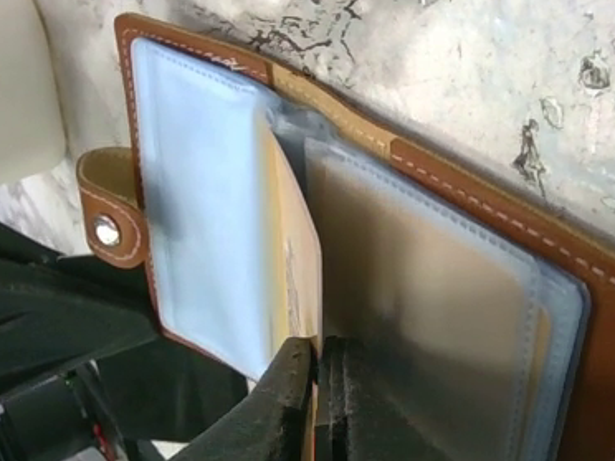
Q1. Figure out the depth difference between the surface at (450, 375) and the closer surface at (610, 276)
A1. 0.037 m.

Q2. Identify whichever of the surface at (81, 422) and the surface at (329, 303) lies farther from the camera.
A2. The surface at (81, 422).

Q3. checking depth order, the surface at (387, 113) or the surface at (200, 233) nearer the camera?
A3. The surface at (387, 113).

Q4. The surface at (152, 285) is how far from the camera?
A4. 0.228 m.

Q5. Tell me how far it is between the surface at (387, 113) and the surface at (152, 285).
A5. 0.122 m.

Q6. Say how far the surface at (81, 422) is from the surface at (610, 276).
A6. 0.531 m.

